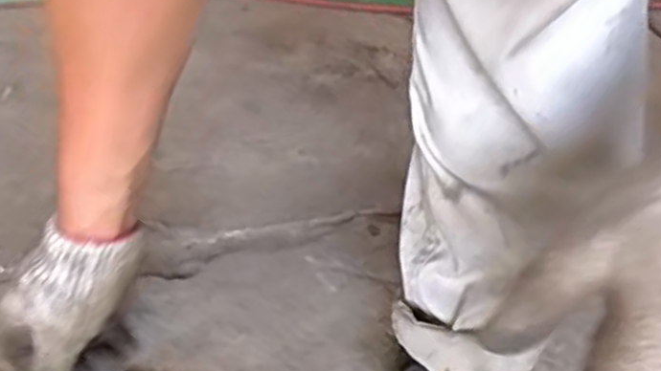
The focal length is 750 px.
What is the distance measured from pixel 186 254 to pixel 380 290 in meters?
0.18

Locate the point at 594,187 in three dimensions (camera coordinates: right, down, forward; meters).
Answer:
(0.148, 0.002, 0.440)

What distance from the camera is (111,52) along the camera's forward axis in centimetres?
37.9

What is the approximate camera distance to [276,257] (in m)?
0.70

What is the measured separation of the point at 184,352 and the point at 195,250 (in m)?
0.13

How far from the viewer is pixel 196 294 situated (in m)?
0.64

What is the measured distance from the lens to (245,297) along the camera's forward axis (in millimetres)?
648

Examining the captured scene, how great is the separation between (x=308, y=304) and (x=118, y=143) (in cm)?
28.9

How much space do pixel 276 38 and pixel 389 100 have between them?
21.5cm

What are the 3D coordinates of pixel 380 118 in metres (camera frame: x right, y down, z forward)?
(0.060, -0.083, 0.938)

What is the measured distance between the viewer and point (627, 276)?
0.979 feet

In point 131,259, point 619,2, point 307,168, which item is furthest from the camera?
point 307,168

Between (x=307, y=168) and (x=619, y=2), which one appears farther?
(x=307, y=168)

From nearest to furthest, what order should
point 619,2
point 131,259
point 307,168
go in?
1. point 619,2
2. point 131,259
3. point 307,168

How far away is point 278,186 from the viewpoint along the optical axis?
795 mm

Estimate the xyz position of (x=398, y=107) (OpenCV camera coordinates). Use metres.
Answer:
(0.084, -0.099, 0.972)

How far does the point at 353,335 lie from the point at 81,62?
34.2cm

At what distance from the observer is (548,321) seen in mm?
312

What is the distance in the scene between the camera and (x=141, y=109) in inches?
16.30

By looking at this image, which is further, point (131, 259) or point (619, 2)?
point (131, 259)

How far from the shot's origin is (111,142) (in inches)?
16.27

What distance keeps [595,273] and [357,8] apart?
0.98m
